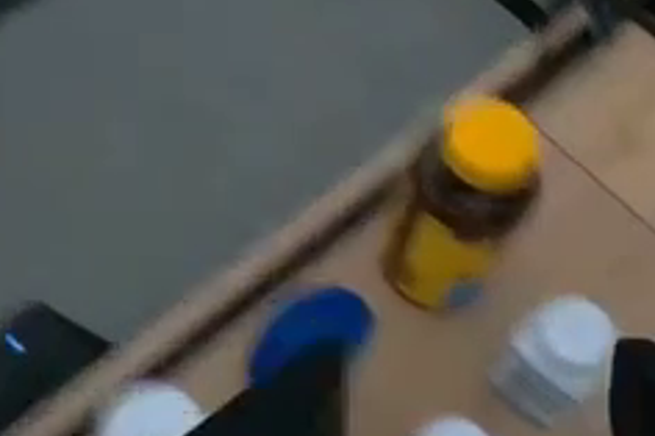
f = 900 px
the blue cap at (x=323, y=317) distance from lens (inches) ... 16.9
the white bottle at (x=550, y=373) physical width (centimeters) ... 5.4
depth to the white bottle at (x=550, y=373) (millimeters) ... 469
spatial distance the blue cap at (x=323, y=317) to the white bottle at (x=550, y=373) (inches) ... 4.9
